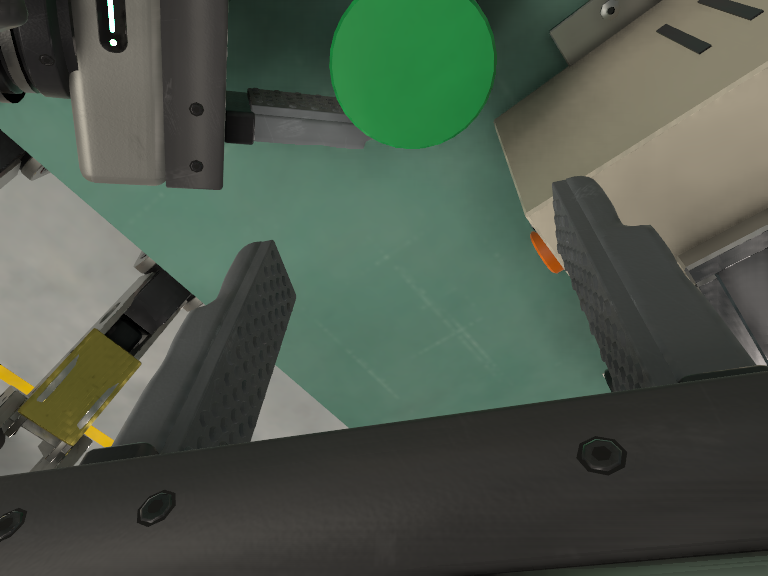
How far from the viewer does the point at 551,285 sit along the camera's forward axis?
0.315 metres

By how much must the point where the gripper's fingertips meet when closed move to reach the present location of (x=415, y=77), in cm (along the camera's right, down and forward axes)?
(0.2, -5.9, 3.7)

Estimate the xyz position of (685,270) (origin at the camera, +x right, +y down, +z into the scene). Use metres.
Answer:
(0.098, -0.006, 0.181)

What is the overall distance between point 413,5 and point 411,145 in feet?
0.149

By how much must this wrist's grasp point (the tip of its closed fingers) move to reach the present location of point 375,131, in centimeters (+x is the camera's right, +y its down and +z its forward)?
(-1.1, -4.4, 4.8)

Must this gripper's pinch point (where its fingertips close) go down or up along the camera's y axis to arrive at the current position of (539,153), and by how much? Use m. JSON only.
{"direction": "up", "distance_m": 0.038}

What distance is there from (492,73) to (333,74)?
0.053 m

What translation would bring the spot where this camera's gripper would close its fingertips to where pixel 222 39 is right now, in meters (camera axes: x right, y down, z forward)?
(-0.060, -0.067, 0.027)

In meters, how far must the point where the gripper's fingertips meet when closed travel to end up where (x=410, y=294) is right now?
0.173

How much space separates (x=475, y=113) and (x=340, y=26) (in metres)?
0.053

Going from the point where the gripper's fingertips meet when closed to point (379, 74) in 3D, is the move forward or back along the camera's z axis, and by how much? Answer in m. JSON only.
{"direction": "forward", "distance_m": 0.037}

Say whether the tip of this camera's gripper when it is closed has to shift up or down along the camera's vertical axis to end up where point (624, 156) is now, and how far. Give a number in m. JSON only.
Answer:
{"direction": "up", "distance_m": 0.028}

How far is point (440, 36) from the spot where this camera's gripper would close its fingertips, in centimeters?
7.6

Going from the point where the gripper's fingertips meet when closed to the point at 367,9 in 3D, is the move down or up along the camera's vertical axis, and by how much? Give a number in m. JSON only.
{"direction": "up", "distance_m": 0.076}

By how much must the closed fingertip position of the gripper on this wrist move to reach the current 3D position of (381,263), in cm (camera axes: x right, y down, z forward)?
(-1.0, -0.2, 16.1)

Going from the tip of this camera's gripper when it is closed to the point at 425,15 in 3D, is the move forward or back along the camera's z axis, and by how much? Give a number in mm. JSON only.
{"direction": "forward", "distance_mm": 26}

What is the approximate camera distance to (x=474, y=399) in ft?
1.208

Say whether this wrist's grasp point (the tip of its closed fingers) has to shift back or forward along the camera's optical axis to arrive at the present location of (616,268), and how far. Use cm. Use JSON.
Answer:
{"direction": "back", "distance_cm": 4.9}

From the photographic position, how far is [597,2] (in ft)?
0.764

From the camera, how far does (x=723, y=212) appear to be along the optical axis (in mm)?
178
